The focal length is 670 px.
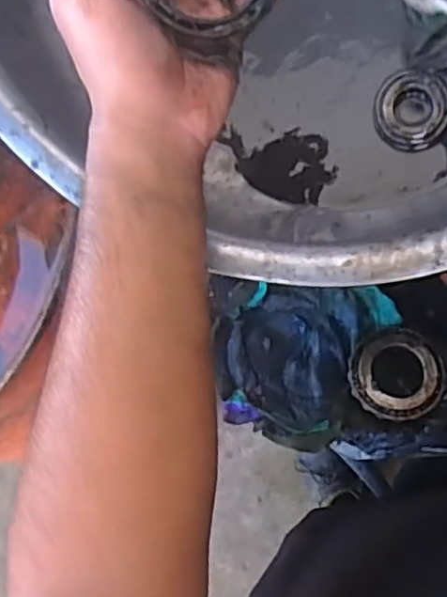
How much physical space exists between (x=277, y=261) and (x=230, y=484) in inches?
42.24

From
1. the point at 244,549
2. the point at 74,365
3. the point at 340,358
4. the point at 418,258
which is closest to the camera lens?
the point at 74,365

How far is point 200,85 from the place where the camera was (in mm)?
363

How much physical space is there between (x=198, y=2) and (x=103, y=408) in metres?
0.228

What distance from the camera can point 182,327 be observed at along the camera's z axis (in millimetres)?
332

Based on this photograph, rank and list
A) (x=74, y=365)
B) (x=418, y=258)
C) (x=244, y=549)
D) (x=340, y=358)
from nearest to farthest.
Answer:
(x=74, y=365), (x=418, y=258), (x=340, y=358), (x=244, y=549)

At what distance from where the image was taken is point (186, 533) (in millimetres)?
311

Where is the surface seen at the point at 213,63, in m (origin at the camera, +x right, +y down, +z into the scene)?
(-0.004, -0.121, 0.372)

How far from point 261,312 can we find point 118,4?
0.260 meters

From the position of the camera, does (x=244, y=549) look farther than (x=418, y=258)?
Yes

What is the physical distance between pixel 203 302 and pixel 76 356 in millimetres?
70

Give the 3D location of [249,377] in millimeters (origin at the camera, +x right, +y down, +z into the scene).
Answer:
(20, 61, 507)

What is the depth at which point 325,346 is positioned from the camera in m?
0.512

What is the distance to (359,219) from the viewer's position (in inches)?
20.41

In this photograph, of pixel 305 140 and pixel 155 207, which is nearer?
pixel 155 207

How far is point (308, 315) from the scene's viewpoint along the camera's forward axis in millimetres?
526

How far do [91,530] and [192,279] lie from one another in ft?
0.429

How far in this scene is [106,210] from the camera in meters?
0.337

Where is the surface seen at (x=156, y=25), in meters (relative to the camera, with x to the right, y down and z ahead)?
(-0.031, -0.131, 0.351)

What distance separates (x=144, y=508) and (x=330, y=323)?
26.0 centimetres

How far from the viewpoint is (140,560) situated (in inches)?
11.58

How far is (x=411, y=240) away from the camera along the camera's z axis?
39.9 centimetres

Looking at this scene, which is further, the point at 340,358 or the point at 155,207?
the point at 340,358
